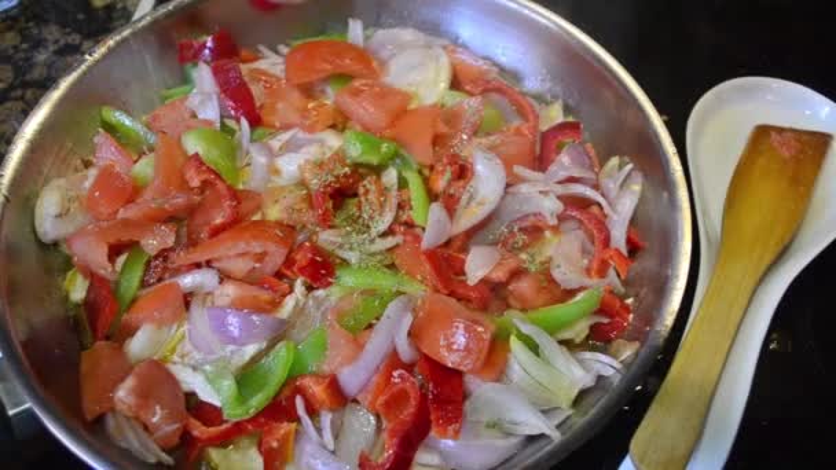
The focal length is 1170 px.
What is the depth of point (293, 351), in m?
0.450
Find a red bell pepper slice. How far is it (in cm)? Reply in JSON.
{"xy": [211, 202], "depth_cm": 48.8}
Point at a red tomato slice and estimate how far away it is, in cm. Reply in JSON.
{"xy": [114, 234], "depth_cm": 47.4}
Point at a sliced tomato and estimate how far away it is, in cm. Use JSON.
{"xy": [244, 243], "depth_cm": 47.2}
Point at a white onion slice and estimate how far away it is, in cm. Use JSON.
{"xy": [374, 348], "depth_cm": 44.9}
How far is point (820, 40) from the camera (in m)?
0.640
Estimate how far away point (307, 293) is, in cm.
47.3
